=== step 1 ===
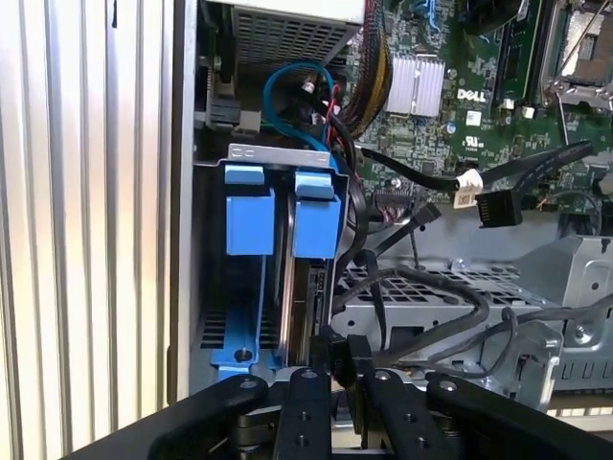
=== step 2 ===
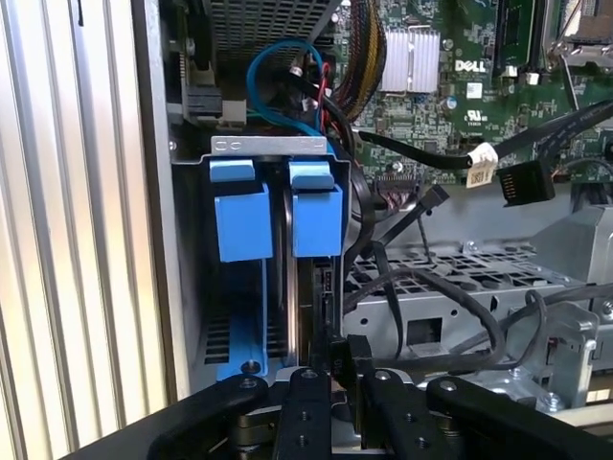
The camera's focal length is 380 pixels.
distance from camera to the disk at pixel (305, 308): 16.5 cm.
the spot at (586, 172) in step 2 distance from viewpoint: 33.2 cm.
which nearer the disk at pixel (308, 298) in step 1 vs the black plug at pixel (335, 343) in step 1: The black plug.
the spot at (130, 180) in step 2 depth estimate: 28.3 cm.
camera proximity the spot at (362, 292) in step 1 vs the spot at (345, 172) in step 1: The spot at (345, 172) in step 1.
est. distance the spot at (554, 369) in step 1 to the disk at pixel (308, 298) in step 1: 14.4 cm.
